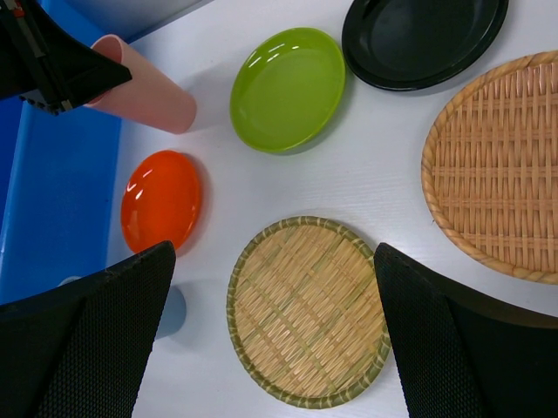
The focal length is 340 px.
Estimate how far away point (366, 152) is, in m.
0.345
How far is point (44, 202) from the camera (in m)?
0.430
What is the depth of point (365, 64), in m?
0.347
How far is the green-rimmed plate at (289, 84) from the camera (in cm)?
37.8
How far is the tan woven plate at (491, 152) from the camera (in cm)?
27.9
